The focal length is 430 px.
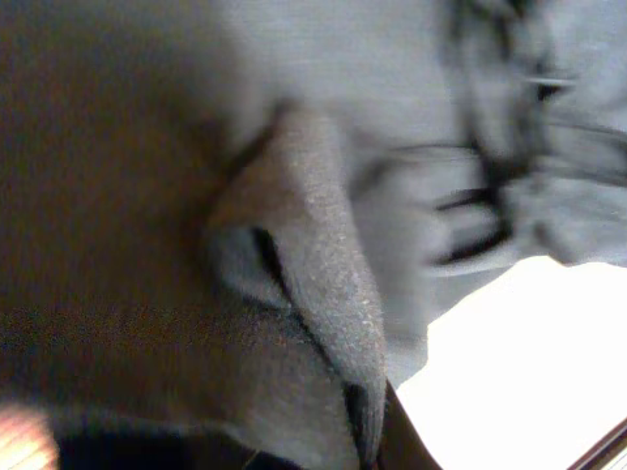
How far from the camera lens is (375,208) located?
0.20m

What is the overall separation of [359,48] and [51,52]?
11.2 cm

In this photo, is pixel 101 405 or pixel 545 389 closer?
pixel 101 405

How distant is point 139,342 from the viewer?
159mm

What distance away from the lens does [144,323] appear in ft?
0.52

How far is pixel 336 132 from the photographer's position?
0.610 feet

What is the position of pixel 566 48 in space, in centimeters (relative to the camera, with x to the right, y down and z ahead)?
(12.9, -9.5, 20.6)

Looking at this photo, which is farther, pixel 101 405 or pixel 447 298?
pixel 447 298

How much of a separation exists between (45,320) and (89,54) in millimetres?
93

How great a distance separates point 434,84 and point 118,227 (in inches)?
6.01

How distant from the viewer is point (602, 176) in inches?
7.23

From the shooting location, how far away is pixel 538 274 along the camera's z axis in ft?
0.85

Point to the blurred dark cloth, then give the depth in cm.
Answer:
(124, 261), 16.1 cm

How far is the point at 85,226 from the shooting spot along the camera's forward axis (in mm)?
158

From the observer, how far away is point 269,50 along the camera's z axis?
16.4 centimetres

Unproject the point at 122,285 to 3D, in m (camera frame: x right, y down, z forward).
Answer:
(-0.070, 0.018, 0.161)

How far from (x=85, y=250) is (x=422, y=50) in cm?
16.3
